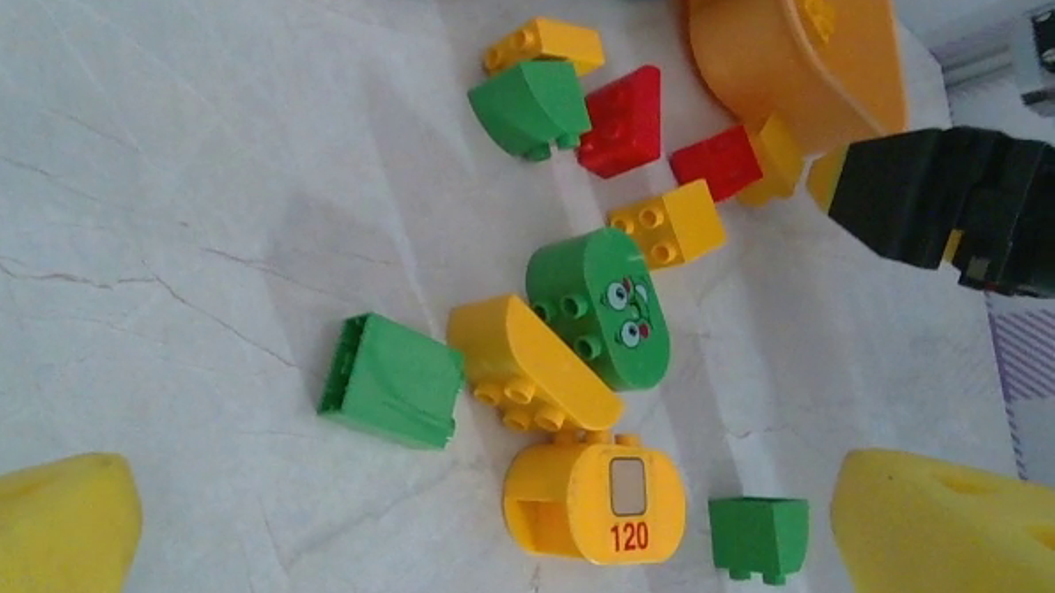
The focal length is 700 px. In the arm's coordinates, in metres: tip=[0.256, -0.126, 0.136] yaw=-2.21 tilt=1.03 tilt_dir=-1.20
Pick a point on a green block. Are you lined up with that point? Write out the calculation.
Green block: pixel (395, 379)
Where the gripper would land, going straight down: (173, 492)
Offset right in the picture ≈ 0.055 m
Offset up in the picture ≈ 0.032 m
Picture right, in the arm's axes = (cos(yaw), sin(yaw)) = (cos(-2.21), sin(-2.21)) = (-0.597, -0.803)
Picture up, in the arm's axes = (-sin(yaw), cos(yaw)) = (0.803, -0.597)
Move = offset right × picture right + offset up × picture up = 0.055 × (-0.597, -0.803) + 0.032 × (0.803, -0.597) = (-0.007, -0.063) m
Goal = tip + move = (0.256, -0.126) + (-0.007, -0.063) = (0.249, -0.189) m
Distance to move = √((-0.007)² + (-0.063)²) = 0.063 m
Lined up (within 0.02 m)? 0.063 ≥ 0.02, so no
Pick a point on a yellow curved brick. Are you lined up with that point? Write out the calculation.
Yellow curved brick: pixel (521, 370)
Where the gripper would land, going straight down: (173, 492)
Offset right in the picture ≈ 0.093 m
Offset up in the picture ≈ 0.036 m
Picture right, in the arm's axes = (cos(yaw), sin(yaw)) = (cos(-2.21), sin(-2.21)) = (-0.597, -0.803)
Picture up, in the arm's axes = (-sin(yaw), cos(yaw)) = (0.803, -0.597)
Move = offset right × picture right + offset up × picture up = 0.093 × (-0.597, -0.803) + 0.036 × (0.803, -0.597) = (-0.027, -0.096) m
Goal = tip + move = (0.256, -0.126) + (-0.027, -0.096) = (0.229, -0.222) m
Distance to move = √((-0.027)² + (-0.096)²) = 0.100 m
Lined up (within 0.02 m)? 0.100 ≥ 0.02, so no
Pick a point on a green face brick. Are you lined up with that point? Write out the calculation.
Green face brick: pixel (588, 285)
Where the gripper would land, going straight down: (173, 492)
Offset right in the picture ≈ 0.124 m
Offset up in the picture ≈ 0.070 m
Picture right, in the arm's axes = (cos(yaw), sin(yaw)) = (cos(-2.21), sin(-2.21)) = (-0.597, -0.803)
Picture up, in the arm's axes = (-sin(yaw), cos(yaw)) = (0.803, -0.597)
Move = offset right × picture right + offset up × picture up = 0.124 × (-0.597, -0.803) + 0.070 × (0.803, -0.597) = (-0.018, -0.141) m
Goal = tip + move = (0.256, -0.126) + (-0.018, -0.141) = (0.238, -0.267) m
Distance to move = √((-0.018)² + (-0.141)²) = 0.142 m
Lined up (within 0.02 m)? 0.142 ≥ 0.02, so no
